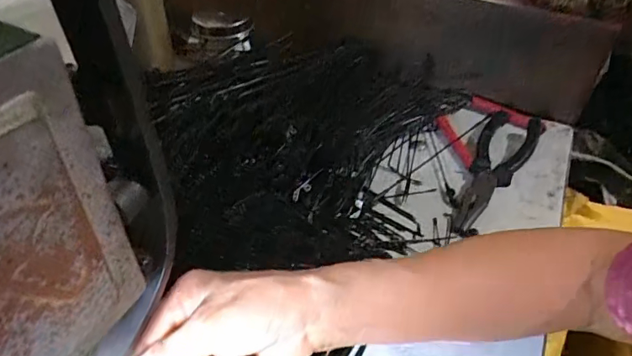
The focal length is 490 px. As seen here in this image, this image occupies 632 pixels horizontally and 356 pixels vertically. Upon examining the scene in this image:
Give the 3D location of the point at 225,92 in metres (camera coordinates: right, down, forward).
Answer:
(-0.091, -0.086, 0.492)

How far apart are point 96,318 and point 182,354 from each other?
9.0 centimetres

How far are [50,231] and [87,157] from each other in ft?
0.086

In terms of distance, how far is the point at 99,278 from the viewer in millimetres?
178

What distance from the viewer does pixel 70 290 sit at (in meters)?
0.165

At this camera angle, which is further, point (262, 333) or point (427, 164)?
point (427, 164)

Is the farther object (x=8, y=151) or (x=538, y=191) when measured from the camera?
(x=538, y=191)

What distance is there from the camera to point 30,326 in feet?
0.505

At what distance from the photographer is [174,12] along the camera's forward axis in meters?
0.635

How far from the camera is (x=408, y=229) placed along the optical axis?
1.428ft

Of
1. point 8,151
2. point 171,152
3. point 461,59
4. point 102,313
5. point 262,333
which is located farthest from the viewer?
point 461,59

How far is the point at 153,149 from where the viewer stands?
8.55 inches

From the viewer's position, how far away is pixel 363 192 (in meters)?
0.463

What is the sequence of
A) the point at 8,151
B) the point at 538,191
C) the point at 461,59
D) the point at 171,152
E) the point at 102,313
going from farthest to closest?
1. the point at 461,59
2. the point at 538,191
3. the point at 171,152
4. the point at 102,313
5. the point at 8,151

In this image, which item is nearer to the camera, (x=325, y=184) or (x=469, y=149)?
(x=325, y=184)

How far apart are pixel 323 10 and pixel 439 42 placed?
143 mm

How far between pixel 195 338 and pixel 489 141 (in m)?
0.382

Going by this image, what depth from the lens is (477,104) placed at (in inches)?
22.31

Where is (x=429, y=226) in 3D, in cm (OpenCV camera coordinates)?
(10.2, 4.3, 43.9)

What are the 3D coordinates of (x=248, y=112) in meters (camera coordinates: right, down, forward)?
(-0.064, -0.062, 0.461)

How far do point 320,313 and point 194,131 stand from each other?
0.829 ft

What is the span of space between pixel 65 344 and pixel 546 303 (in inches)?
10.86

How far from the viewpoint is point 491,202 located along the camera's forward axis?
451 mm
